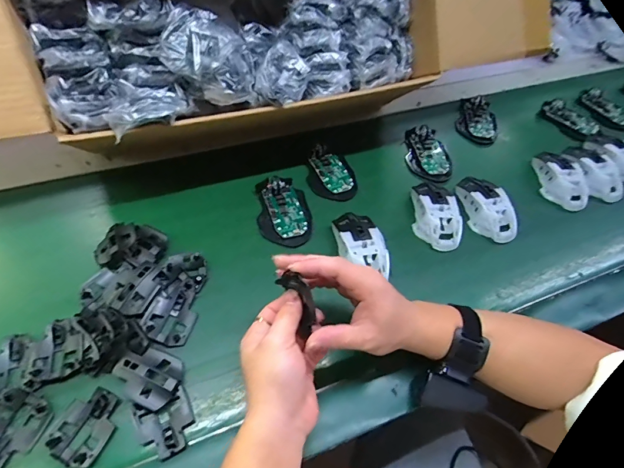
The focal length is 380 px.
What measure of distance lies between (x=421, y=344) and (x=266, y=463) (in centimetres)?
18.5

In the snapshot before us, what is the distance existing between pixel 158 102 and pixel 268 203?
0.191m

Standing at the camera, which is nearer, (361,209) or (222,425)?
(222,425)

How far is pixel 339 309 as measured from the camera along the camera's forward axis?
18.35 inches

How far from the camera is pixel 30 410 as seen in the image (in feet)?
1.213

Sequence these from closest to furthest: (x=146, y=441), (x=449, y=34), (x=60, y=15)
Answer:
1. (x=146, y=441)
2. (x=60, y=15)
3. (x=449, y=34)

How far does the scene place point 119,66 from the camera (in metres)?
0.461

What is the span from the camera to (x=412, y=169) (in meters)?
0.613

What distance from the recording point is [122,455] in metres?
0.362

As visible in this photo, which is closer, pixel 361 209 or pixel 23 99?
pixel 23 99

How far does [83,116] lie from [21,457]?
0.355 metres

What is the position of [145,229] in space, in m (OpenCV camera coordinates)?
(-0.213, -0.006, 0.487)

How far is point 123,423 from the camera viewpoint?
1.231ft

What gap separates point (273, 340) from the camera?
330mm

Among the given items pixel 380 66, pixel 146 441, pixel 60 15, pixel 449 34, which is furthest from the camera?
pixel 449 34

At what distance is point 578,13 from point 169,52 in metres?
0.913

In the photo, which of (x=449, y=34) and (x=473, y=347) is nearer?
(x=473, y=347)

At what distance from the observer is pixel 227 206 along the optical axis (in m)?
0.554

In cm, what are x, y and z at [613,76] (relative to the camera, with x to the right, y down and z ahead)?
(64.1, -33.5, 81.2)

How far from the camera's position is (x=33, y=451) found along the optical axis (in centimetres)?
36.0

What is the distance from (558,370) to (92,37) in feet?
2.012

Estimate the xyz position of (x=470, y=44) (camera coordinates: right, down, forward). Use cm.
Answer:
(28.2, -33.6, 67.8)

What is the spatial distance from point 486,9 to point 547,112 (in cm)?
29.5
